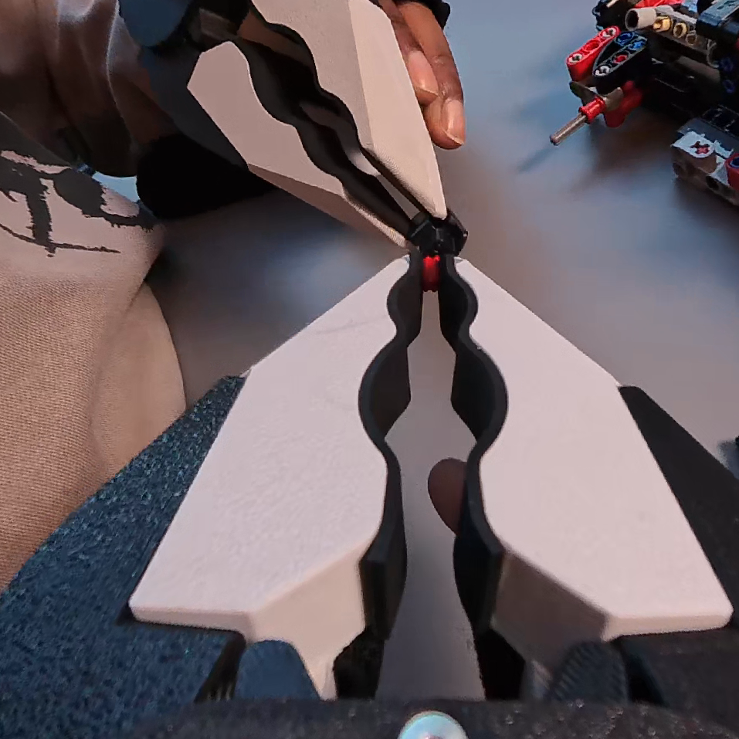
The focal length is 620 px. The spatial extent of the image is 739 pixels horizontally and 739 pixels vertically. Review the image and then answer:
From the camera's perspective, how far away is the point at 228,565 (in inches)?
2.86

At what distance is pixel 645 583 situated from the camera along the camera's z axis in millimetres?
66

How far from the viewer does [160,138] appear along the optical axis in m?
0.354

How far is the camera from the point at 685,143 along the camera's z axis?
0.189 metres

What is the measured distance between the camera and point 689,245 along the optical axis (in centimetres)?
19.0

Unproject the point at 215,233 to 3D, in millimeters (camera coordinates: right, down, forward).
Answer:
(-79, -76, 338)

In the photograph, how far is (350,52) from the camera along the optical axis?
0.165 meters

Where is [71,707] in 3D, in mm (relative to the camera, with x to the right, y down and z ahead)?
(-26, 30, 62)

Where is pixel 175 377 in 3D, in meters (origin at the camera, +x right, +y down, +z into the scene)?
(-0.083, 0.000, 0.289)

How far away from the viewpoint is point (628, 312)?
190mm

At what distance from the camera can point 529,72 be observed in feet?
0.894

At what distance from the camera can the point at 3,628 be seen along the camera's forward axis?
0.228ft
